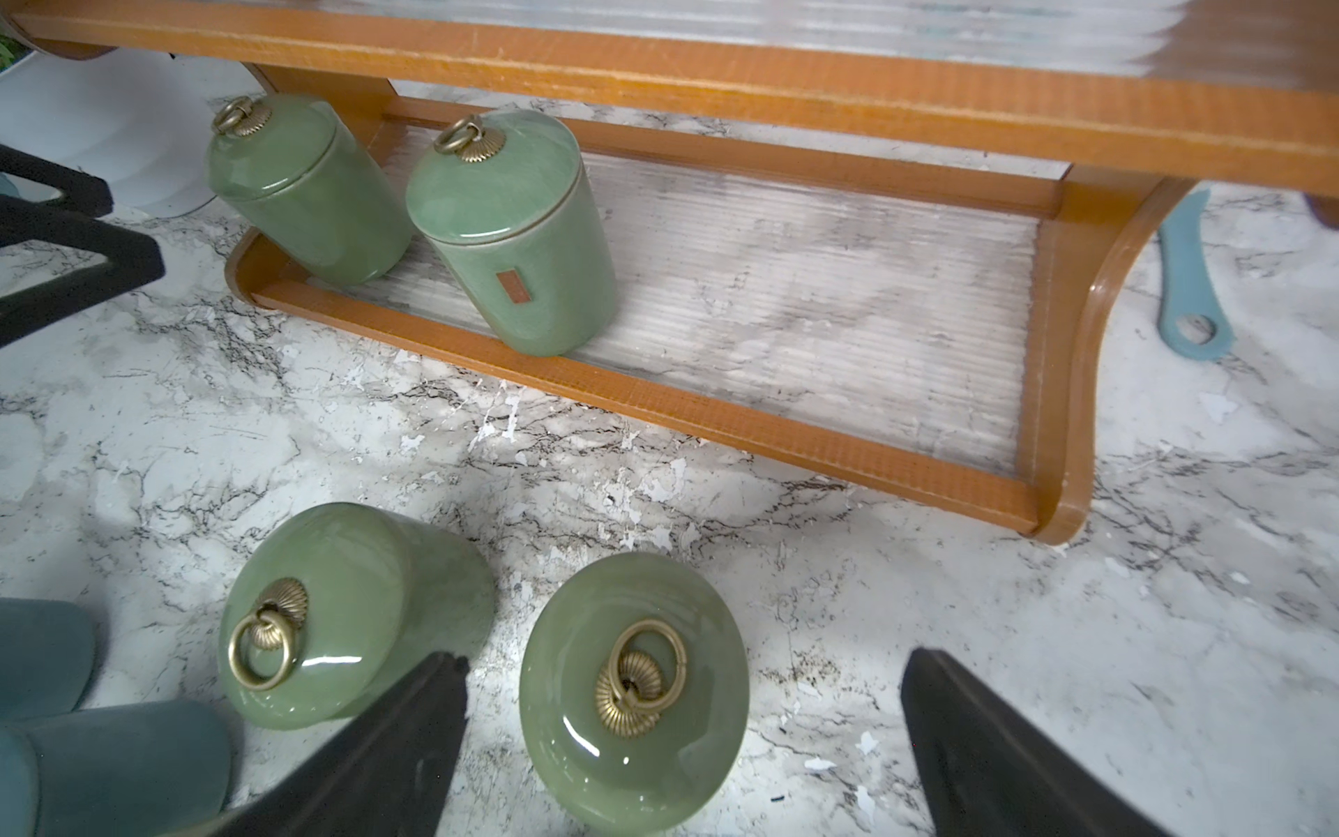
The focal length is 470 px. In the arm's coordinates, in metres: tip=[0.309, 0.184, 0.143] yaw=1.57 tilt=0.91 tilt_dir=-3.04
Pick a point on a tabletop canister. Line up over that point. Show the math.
Tabletop canister: at (634, 723)
Going straight down, the gripper lands at: (695, 673)
Error right in the image ≈ -0.017 m
Error up in the image ≈ -0.012 m
Image right, in the arm's axes = (cos(yaw), sin(yaw)) = (cos(1.57), sin(1.57)) = (0.001, 1.000)
Image up, in the arm's axes = (-sin(yaw), cos(yaw)) = (-1.000, 0.001)
Move = error right · image right + error up · image up = -0.017 · (0.001, 1.000) + (-0.012) · (-1.000, 0.001) = (0.012, -0.017) m
Goal = tip + move = (0.309, 0.184) + (0.012, -0.017) = (0.321, 0.167) m
Distance to move = √(0.012² + (-0.017)²) = 0.021 m
Lined up before moving (within 0.02 m)? 0.021 ≥ 0.02, so no
